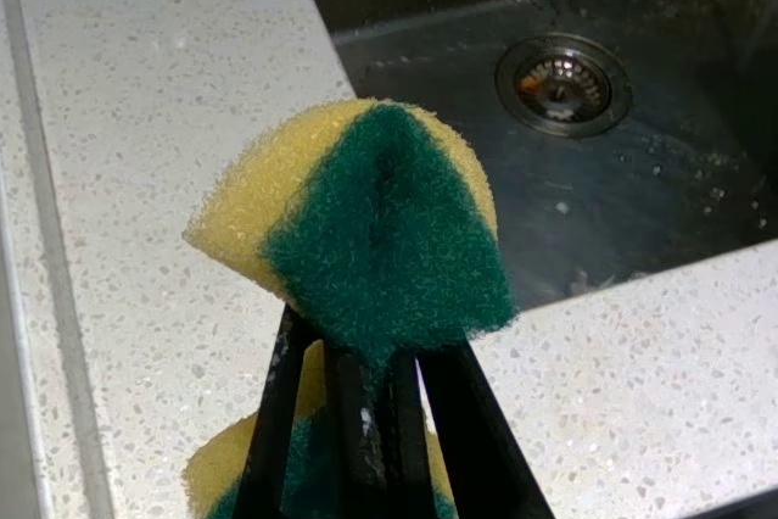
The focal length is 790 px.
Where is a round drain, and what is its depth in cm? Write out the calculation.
Location: (564, 90)
Edges: (497, 85), (628, 85)
Size in the image = 628 - 497 = 131 px
True size ~ 11.7 cm
Distance = focal length * true size / size in the image = 790 * 11.7 / 131 = 70.6 cm
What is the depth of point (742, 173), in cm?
64.9
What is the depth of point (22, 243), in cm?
34.9
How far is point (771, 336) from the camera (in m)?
0.327
